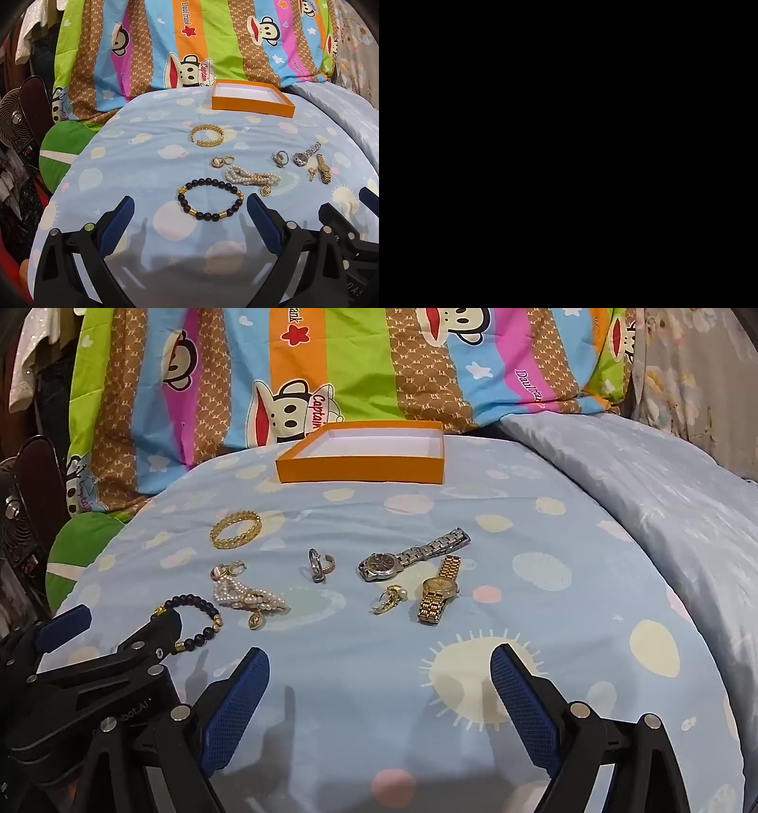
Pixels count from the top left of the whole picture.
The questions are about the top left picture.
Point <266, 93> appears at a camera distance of 0.416 m.
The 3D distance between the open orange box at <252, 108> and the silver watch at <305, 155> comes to 0.164 m.
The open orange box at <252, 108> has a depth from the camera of 0.298 m.
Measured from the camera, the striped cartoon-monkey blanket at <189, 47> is 0.491 m away.
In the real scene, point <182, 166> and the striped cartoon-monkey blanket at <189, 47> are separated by 0.546 m, point to point.
